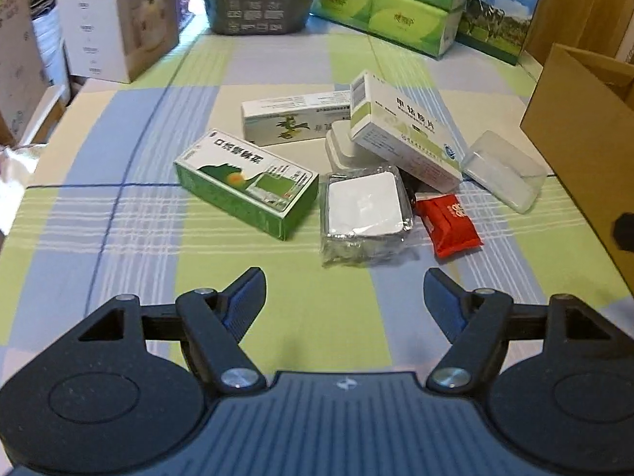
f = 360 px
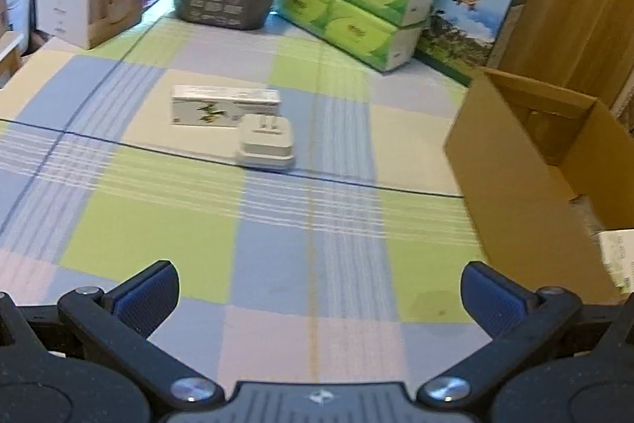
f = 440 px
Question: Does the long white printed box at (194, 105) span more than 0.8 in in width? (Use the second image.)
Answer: Yes.

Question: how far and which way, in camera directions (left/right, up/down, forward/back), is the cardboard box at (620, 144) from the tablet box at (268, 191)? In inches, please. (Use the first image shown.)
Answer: right 13.0, up 1.8 and forward 0.1

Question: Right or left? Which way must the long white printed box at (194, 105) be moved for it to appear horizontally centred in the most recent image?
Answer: right

